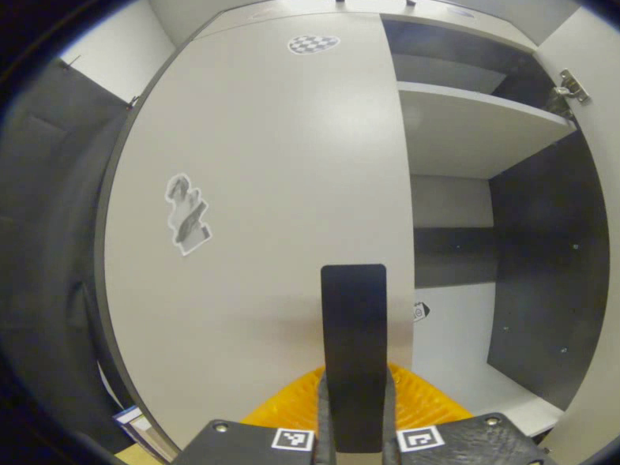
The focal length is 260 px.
<question>Could you estimate how far point (352, 406) is from the camera?</question>
<answer>0.093 metres, roughly.</answer>
<question>Identify the one closer to the camera: point (190, 102) or point (445, 183).</question>
<answer>Point (190, 102) is closer.</answer>
<question>depth of point (234, 310)</question>
<answer>Close to 0.163 metres.</answer>
<question>How far back is point (482, 218) relative to point (366, 140), as seen by the camera?</question>
<answer>That's about 0.263 metres.</answer>
<question>What's the z-distance of point (212, 302) from the camera?</question>
<answer>The depth is 0.166 metres.</answer>
<question>Checking: how far is point (352, 406) from point (366, 140)?</question>
<answer>The distance is about 0.188 metres.</answer>
<question>Give the 3D distance separating point (190, 102) and point (212, 302).</question>
<answer>0.211 metres</answer>
